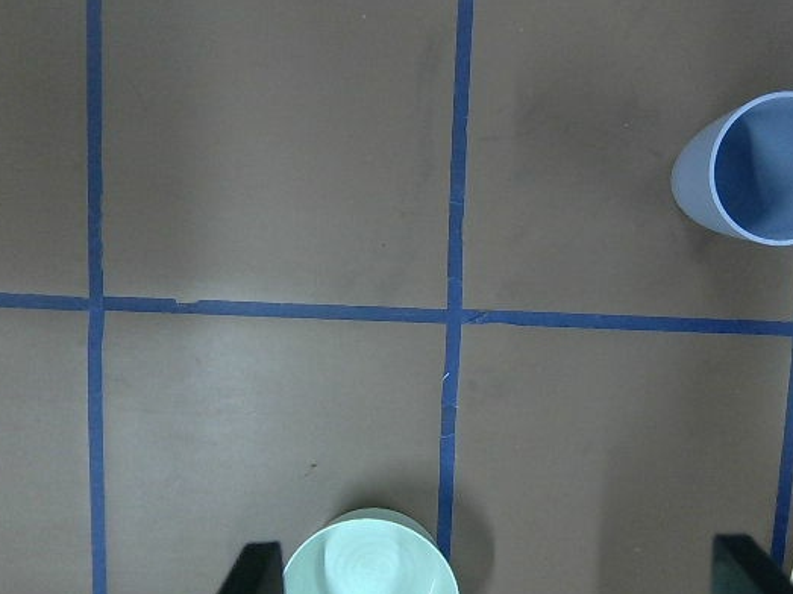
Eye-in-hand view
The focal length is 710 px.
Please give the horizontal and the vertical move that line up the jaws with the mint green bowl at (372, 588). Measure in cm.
left by 6.2 and down by 18.5

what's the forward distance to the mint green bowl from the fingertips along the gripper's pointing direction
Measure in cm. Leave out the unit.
32.3

